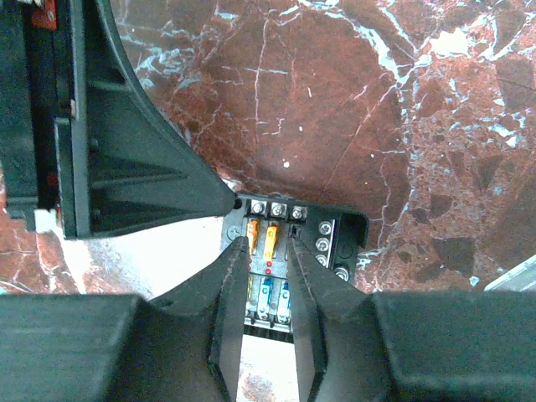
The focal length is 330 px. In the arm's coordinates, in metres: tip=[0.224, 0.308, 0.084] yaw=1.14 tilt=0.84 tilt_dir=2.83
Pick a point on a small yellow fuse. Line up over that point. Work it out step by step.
Small yellow fuse: at (272, 230)
Where the gripper would land: (270, 231)
Gap right in the picture ~ 0.002 m
Gap up in the picture ~ 0.001 m
Picture right, in the arm's axes = (cos(yaw), sin(yaw)) = (cos(1.14), sin(1.14)) = (0.418, 0.909)
Picture up, in the arm's axes = (-sin(yaw), cos(yaw)) = (-0.909, 0.418)
Move = gap right * picture right + gap up * picture up = 0.002 * (0.418, 0.909) + 0.001 * (-0.909, 0.418) = (0.000, 0.002) m
Target = tip + move = (0.224, 0.308) + (0.000, 0.002) = (0.224, 0.310) m
Distance to move = sqrt(0.000**2 + 0.002**2) = 0.002 m
Already lined up (within 0.02 m)? 0.002 < 0.02, so yes
